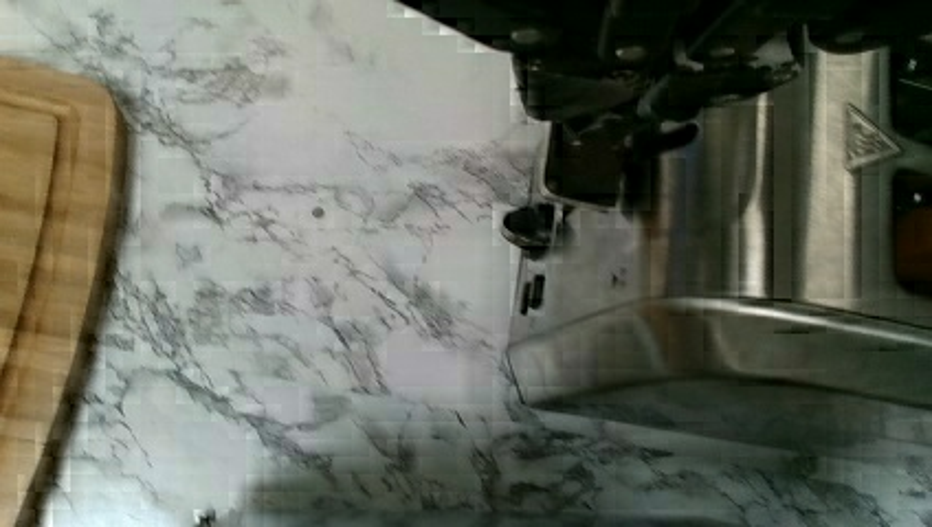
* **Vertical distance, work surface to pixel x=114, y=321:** 0.0 cm
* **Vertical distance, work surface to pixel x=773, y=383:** 17.1 cm
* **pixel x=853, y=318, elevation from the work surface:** 18.2 cm
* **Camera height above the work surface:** 34.3 cm
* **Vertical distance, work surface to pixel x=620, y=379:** 12.4 cm
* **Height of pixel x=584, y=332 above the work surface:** 11.3 cm
